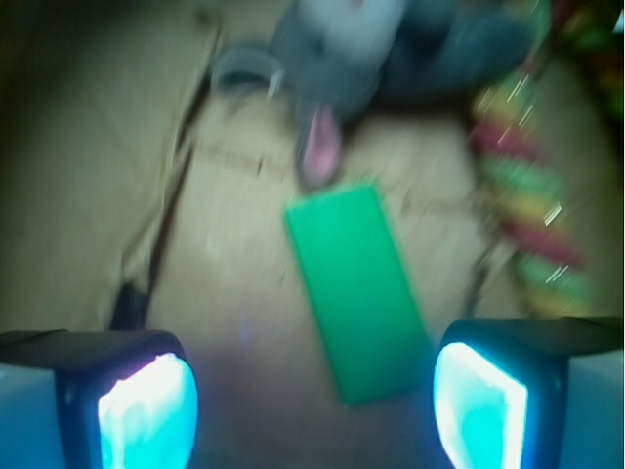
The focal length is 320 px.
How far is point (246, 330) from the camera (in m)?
0.104
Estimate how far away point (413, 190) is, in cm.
10.6
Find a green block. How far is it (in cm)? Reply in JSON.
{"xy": [365, 310], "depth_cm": 9.1}
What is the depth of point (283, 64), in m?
0.087
